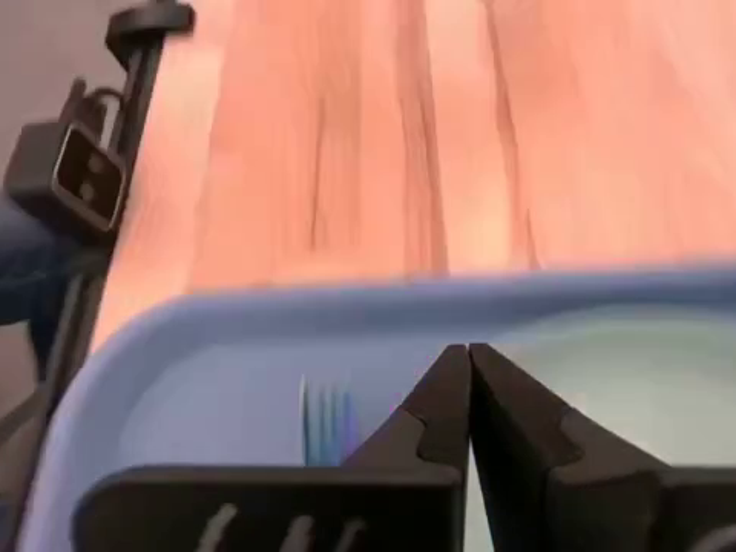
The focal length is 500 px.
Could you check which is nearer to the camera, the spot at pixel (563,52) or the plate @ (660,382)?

The plate @ (660,382)

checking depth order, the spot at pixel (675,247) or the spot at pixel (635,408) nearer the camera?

The spot at pixel (635,408)

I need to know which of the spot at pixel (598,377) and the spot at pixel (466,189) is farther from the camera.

The spot at pixel (466,189)

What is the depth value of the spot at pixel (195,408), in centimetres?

Roughly 24.3cm

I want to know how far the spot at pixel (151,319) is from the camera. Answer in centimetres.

Roughly 24.8cm

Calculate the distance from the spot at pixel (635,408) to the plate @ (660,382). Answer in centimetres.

Roughly 1.6cm

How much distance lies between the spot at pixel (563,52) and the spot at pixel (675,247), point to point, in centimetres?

Roughly 15.6cm

